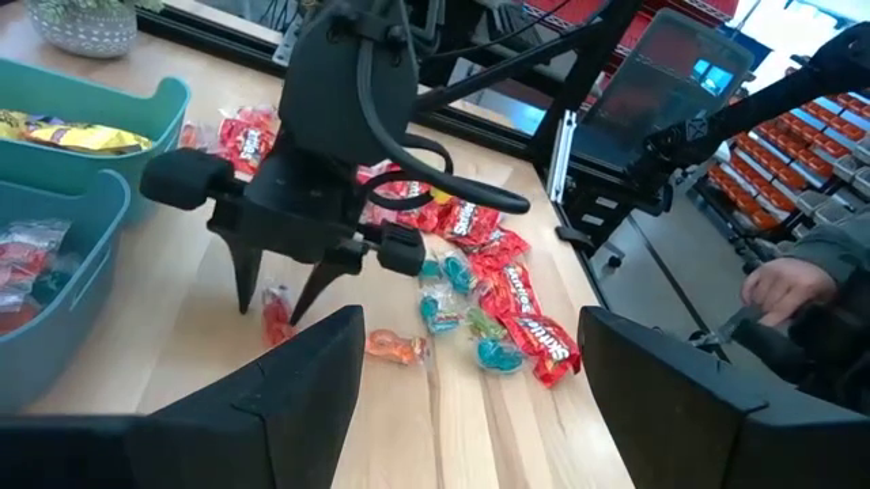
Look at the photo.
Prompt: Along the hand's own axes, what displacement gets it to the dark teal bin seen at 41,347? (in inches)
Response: left by 7.9, down by 2.4, forward by 3.3

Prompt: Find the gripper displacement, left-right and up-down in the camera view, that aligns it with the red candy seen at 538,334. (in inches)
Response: right by 3.3, down by 6.4

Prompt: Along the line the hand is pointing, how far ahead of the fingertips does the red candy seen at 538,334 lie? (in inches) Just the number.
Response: 10.4

